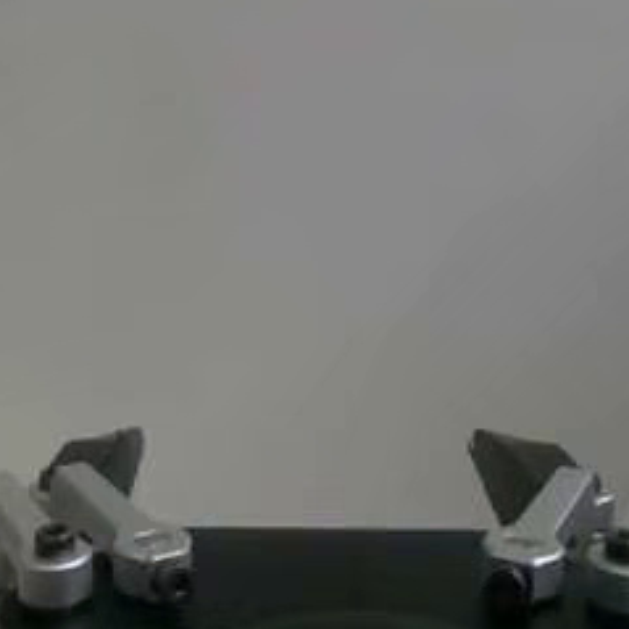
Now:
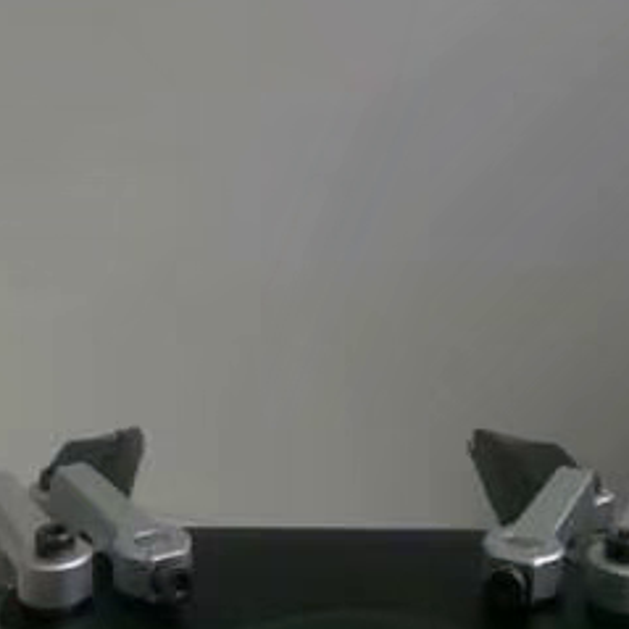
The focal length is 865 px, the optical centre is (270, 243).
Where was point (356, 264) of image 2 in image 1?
[451, 423]
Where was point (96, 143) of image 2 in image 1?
[188, 310]
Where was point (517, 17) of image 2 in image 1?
[597, 172]
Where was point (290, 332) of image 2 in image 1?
[386, 495]
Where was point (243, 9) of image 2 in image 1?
[327, 177]
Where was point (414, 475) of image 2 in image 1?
out of view
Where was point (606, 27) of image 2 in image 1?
out of view
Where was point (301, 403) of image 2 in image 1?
hidden
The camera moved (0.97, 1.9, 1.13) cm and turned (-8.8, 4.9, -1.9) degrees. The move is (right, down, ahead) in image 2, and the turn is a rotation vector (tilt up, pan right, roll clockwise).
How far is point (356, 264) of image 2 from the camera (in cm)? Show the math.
Same point in image 1: (451, 423)
Lens distortion: small
Corrected for the turn = (451, 423) rotated by (8.8, -4.9, 1.9) degrees = (368, 291)
Disparity in y = 291 - 264 = 27 px
Pixels from centre = 291 - 243 = 48 px
Depth = (focal length * move down - pixels from centre * move ahead) / disparity = (865 * 1.9 - 48 * 1.13) / 27 = (1643.5 - 54.24) / 27 = 1589.26 / 27 = 58.9 cm
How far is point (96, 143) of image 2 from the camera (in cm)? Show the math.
Same point in image 1: (188, 310)
Lens distortion: small
Corrected for the turn = (188, 310) rotated by (8.8, -4.9, 1.9) degrees = (112, 173)
Disparity in y = 173 - 143 = 30 px
Pixels from centre = 173 - 243 = -70 px
Depth = (focal length * move down - pixels from centre * move ahead) / disparity = (865 * 1.9 - (-70) * 1.13) / 30 = (1643.5 - (-79.1)) / 30 = 1722.6 / 30 = 57.4 cm
